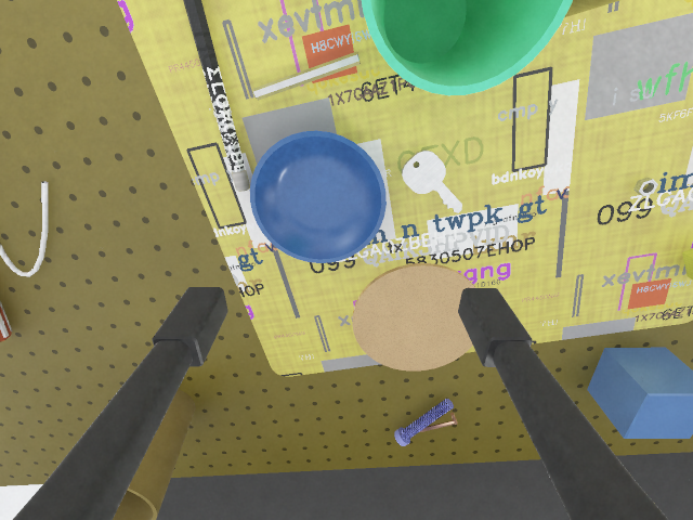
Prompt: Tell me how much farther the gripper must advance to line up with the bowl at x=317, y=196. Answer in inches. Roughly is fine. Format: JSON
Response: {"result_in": 5}

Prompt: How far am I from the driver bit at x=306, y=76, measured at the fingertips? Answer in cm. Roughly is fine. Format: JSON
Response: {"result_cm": 14}

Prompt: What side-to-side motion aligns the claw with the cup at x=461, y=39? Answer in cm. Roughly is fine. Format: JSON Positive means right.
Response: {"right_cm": 6}

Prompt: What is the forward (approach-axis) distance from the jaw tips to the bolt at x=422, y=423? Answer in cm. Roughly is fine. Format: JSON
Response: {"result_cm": 11}

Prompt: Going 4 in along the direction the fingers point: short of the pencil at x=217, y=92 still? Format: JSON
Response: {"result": true}

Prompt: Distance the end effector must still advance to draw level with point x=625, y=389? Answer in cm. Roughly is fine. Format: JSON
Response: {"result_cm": 9}

